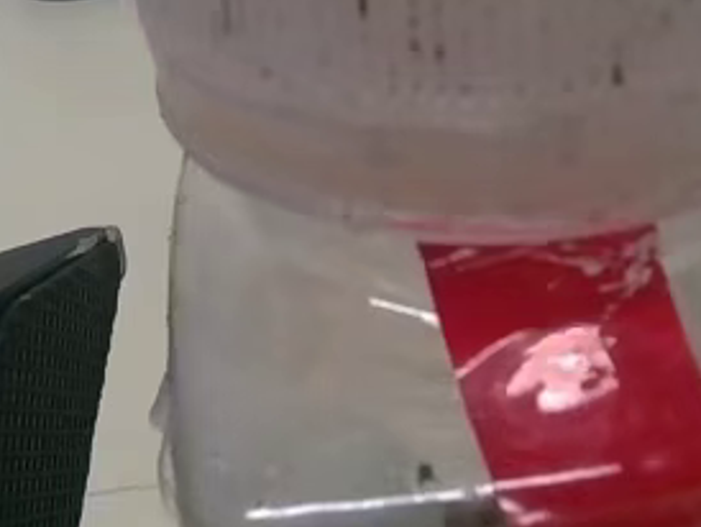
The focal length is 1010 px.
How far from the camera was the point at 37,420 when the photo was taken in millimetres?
80

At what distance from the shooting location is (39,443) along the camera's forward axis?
3.14 inches

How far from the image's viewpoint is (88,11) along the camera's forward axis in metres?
0.443

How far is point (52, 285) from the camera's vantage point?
8.3 cm
